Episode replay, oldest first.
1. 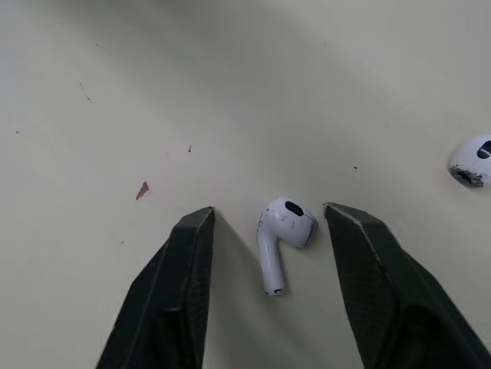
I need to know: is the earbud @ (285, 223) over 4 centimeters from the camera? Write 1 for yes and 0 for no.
1
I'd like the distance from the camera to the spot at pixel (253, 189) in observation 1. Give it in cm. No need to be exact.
~11 centimeters.
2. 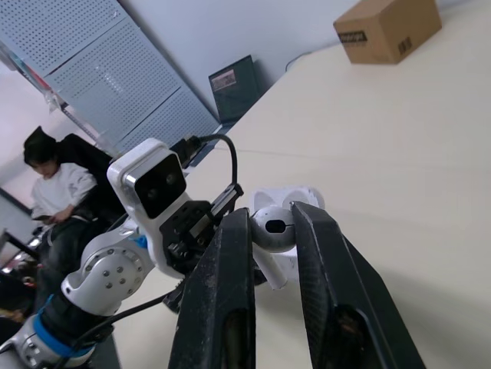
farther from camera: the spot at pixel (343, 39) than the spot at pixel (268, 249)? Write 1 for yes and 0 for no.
1
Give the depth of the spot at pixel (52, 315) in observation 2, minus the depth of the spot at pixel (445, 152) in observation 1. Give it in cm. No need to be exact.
15 centimeters.
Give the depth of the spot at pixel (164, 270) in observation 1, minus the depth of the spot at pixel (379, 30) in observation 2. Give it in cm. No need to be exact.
-43 centimeters.
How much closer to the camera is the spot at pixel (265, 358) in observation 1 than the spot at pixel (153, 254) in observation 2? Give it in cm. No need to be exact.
14 centimeters.
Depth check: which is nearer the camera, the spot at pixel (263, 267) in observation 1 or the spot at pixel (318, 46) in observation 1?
The spot at pixel (263, 267) in observation 1.
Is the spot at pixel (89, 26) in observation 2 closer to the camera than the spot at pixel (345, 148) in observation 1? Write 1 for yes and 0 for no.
0
